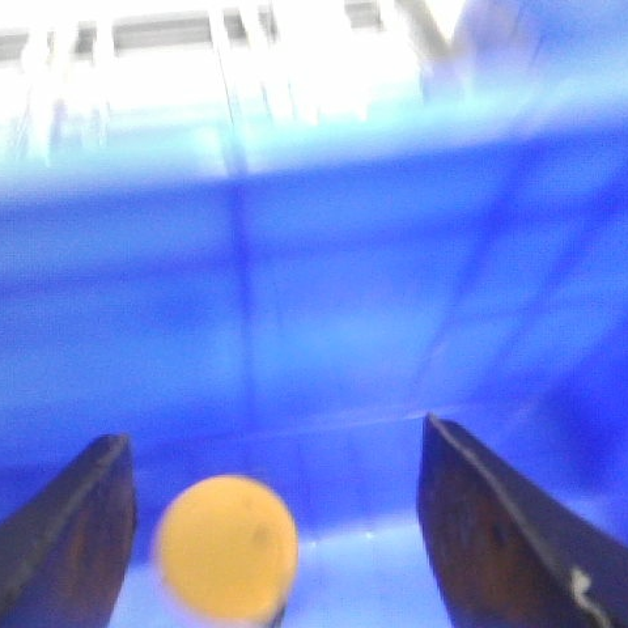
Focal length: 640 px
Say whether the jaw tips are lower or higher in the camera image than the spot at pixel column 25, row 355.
lower

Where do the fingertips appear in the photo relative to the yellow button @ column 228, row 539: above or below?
above

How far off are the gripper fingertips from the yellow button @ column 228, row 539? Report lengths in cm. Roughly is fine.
8 centimeters

